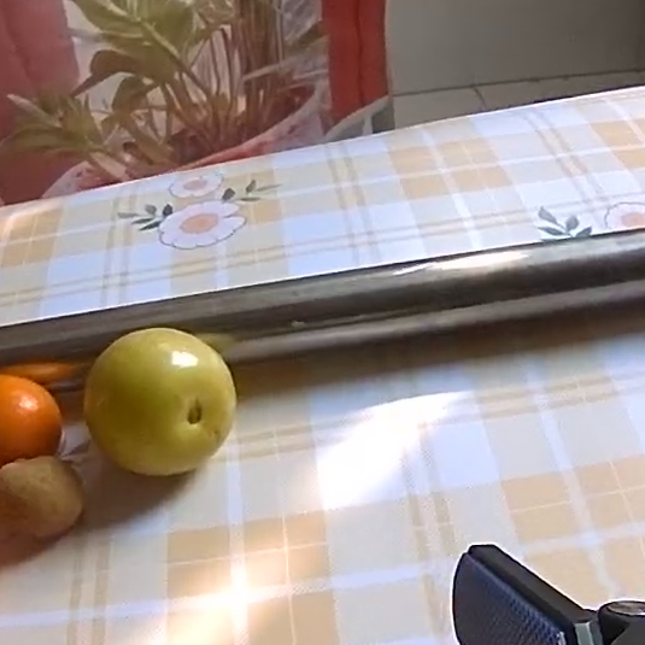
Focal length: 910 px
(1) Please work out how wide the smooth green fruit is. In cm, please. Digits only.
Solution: 4.9
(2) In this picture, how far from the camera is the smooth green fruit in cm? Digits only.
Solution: 27.6
